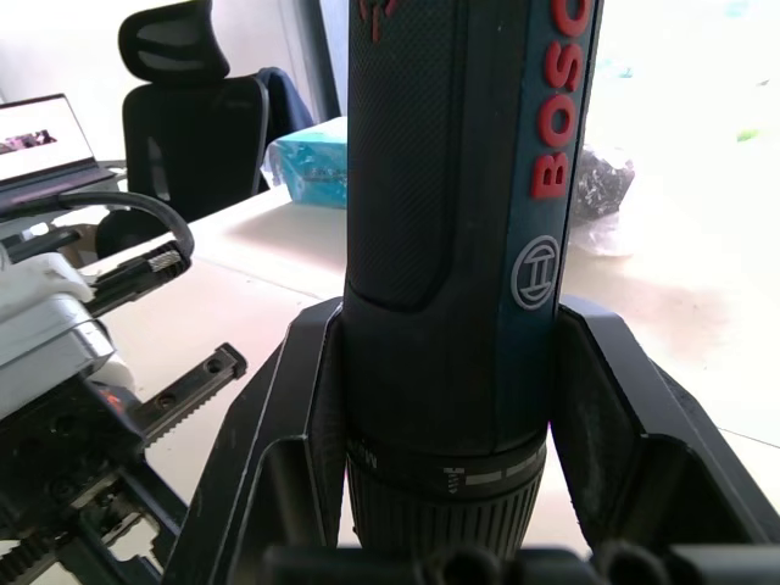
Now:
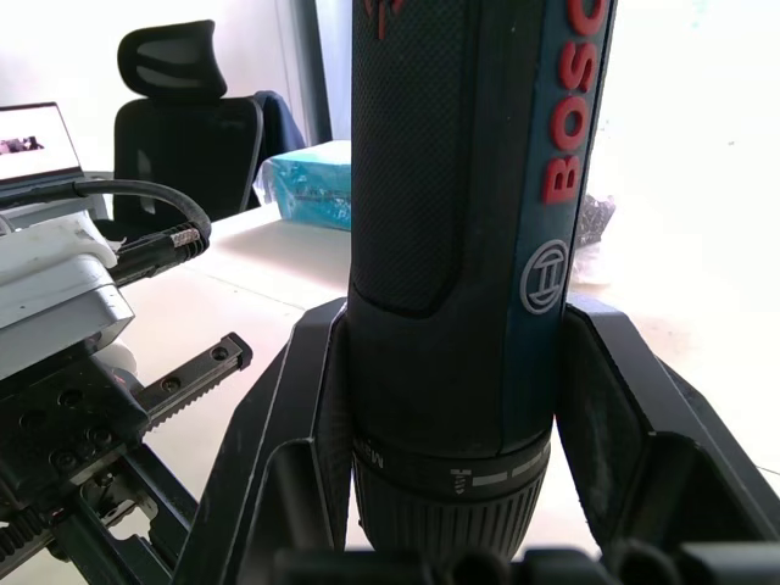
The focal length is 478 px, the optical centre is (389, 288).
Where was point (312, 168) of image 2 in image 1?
[319, 148]
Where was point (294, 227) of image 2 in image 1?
[304, 209]
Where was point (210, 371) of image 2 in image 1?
[205, 384]
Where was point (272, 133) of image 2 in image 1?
[278, 111]
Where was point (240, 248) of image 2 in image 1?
[250, 235]
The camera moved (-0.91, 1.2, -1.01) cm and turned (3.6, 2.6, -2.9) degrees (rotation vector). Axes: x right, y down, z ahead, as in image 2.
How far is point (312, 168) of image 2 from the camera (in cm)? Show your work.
Same point in image 1: (319, 148)
Lens distortion: small
With the camera's turn undone = (319, 148) rotated by (-3.6, -2.6, 2.9) degrees = (304, 175)
Parallax in x = 304 - 312 = -8 px, too small to triangulate
Estimated depth: about 61.8 cm
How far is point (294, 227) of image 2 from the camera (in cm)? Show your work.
Same point in image 1: (304, 209)
Lens distortion: small
With the camera's turn undone = (304, 209) rotated by (-3.6, -2.6, 2.9) degrees = (286, 234)
Parallax in x = 286 - 294 = -8 px, too small to triangulate
Estimated depth: about 64.2 cm
